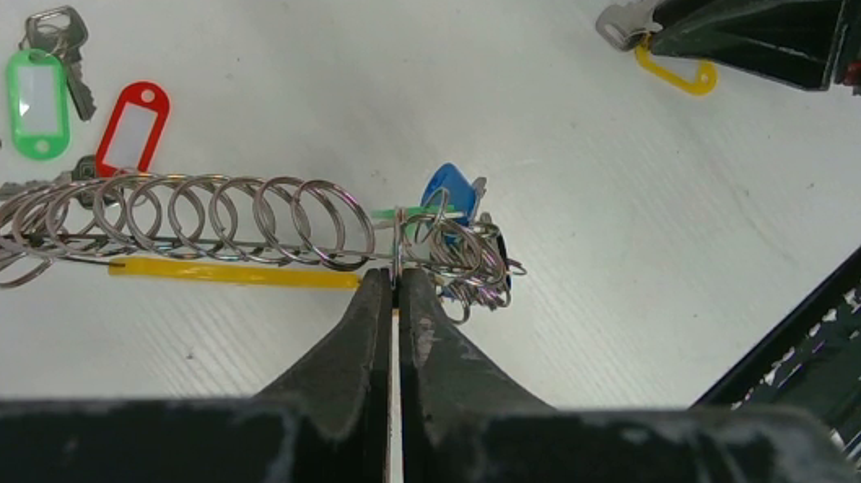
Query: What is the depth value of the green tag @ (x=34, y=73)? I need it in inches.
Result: Approx. 10.8 in.
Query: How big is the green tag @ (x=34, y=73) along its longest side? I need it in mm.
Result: Approx. 48 mm.
